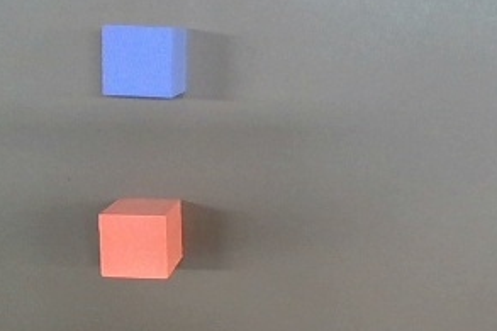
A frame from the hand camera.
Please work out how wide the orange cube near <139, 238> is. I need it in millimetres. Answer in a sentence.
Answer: The breadth of the orange cube near <139, 238> is about 78 millimetres.
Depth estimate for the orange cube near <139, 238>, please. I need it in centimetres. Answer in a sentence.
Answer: Measured from the camera, the orange cube near <139, 238> is 59.5 centimetres away.
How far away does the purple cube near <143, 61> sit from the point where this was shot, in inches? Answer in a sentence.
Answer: From where the picture was taken, the purple cube near <143, 61> is about 22.0 inches away.
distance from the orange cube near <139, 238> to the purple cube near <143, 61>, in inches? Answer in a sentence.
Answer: The straight-line distance between the orange cube near <139, 238> and the purple cube near <143, 61> is 6.3 inches.
